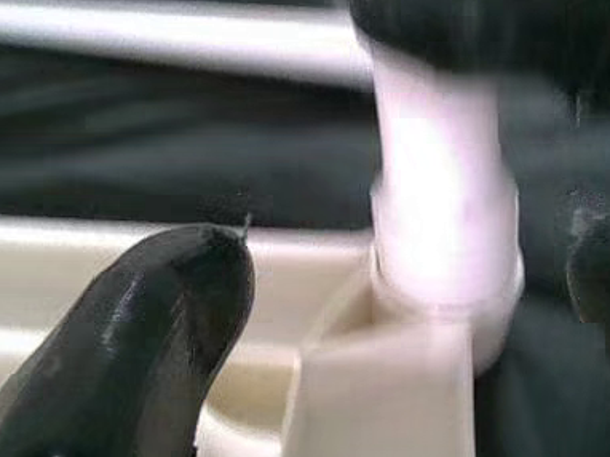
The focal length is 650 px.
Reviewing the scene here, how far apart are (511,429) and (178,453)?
0.188 m

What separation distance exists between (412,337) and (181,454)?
17.1cm

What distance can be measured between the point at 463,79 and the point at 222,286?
111 millimetres

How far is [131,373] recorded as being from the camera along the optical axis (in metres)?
0.065

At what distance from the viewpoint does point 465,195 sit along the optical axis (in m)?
0.217

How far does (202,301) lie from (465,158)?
143 millimetres

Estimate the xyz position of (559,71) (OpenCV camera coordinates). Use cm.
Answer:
(6.6, -4.1, 16.3)

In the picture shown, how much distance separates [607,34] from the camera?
152 millimetres

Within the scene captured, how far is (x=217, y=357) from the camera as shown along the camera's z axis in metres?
0.091

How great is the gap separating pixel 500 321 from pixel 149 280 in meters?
0.199

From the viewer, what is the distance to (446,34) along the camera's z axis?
0.166 meters

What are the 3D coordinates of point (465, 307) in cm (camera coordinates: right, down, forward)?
(6.0, 3.0, 24.0)

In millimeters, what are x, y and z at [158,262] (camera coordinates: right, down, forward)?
(-17, 4, 80)

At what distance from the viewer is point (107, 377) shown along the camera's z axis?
0.208ft

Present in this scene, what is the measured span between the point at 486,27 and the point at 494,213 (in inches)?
3.23

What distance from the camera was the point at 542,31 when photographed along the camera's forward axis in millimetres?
157

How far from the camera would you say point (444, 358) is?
0.232 meters

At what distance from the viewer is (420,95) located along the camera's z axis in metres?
0.192
